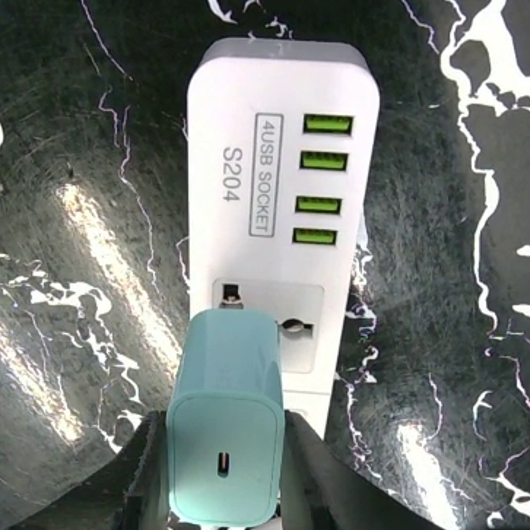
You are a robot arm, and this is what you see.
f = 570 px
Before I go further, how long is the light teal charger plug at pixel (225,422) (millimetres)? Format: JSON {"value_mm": 56}
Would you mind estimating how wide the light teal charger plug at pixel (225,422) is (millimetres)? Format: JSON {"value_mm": 27}
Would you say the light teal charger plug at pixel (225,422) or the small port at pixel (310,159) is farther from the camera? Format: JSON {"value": "small port"}
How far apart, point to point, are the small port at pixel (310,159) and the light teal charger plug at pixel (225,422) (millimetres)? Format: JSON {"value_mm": 73}
